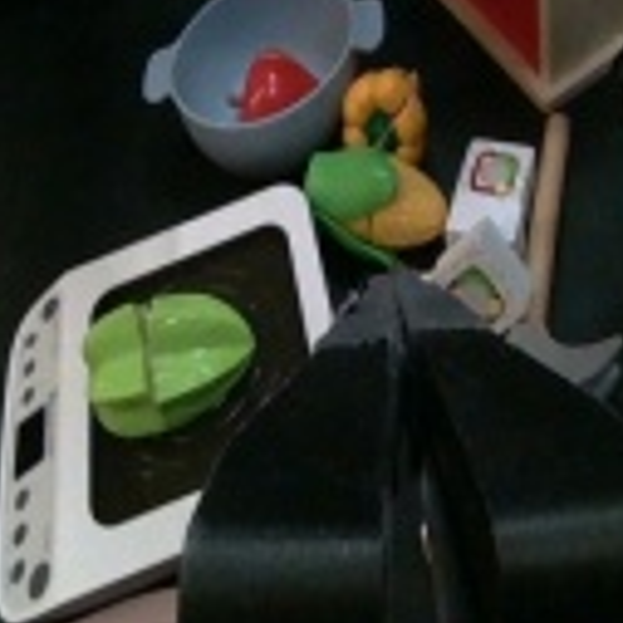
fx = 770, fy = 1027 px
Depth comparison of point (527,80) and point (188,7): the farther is point (188,7).
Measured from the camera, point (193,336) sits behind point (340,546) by 11.5 inches.
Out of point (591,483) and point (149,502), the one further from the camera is point (149,502).
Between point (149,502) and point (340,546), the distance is 12.1 inches.
